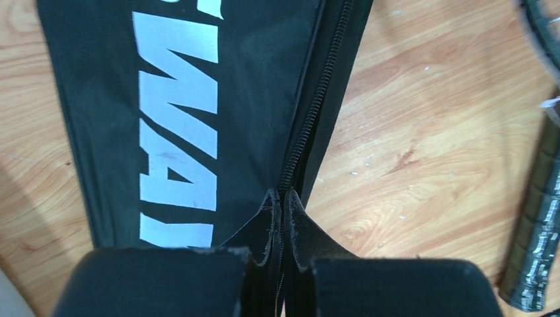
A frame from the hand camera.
> aim check on the bag seen at (201, 82), tolerance 1 inch
Nope.
> Give the straight-line distance between the black racket handle seen at (537, 234) and the tool tip. Measure in inches. Roughly is fine.
8
> Looking at this photo, what's the depth of the bag seen at (201, 82)? Measure in inches. Roughly is fine.
6
